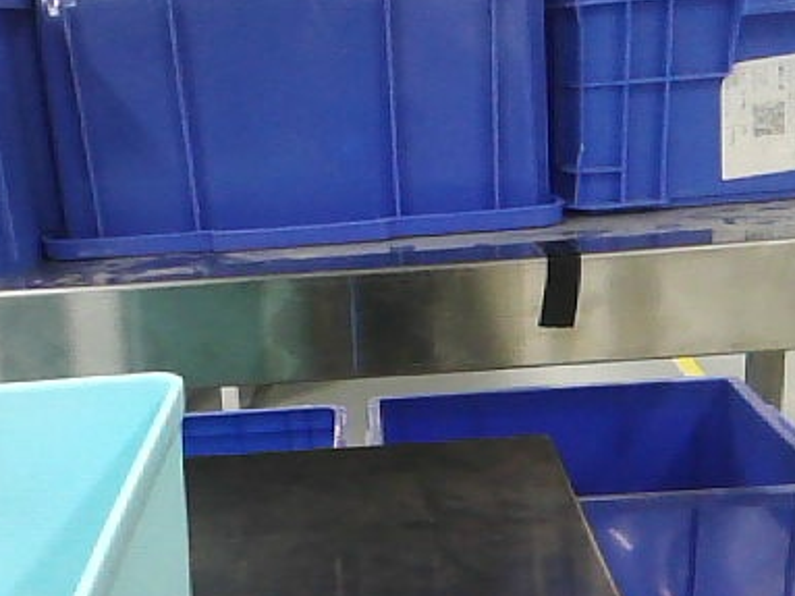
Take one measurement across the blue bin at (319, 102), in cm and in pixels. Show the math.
Real size: about 32.7 cm
Endpoints: (53, 123), (543, 85)
Apparent size = sqrt((543 - 53)^2 + (123 - 85)^2) = 491 px
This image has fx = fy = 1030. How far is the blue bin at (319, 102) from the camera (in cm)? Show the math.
Depth = focal length * real size / apparent size = 1030 * 32.7 / 491 = 68.6 cm
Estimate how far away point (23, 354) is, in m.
0.554
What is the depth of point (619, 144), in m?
0.696
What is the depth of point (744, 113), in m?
0.690
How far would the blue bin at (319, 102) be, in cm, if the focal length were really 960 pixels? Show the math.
Depth = focal length * real size / apparent size = 960 * 32.7 / 491 = 63.9 cm
